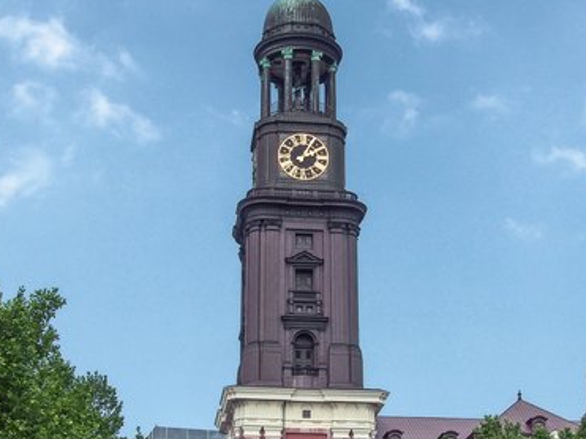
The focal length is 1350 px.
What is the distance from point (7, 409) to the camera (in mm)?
51583

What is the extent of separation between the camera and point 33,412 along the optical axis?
51.0 m

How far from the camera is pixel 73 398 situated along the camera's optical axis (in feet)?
190

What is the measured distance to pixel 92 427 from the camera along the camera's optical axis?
61140mm

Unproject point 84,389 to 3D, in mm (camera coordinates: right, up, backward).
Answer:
(-9812, -7987, -64028)

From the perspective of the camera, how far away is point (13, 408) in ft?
168

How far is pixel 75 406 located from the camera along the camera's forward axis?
57.7 meters

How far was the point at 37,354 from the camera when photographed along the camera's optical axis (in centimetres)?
5591

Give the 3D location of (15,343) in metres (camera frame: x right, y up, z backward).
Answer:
(-10.75, -4.79, -52.64)

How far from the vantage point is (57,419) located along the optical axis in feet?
170

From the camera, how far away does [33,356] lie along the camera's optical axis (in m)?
54.6

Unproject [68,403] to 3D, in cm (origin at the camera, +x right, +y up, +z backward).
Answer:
(-910, -746, -5521)
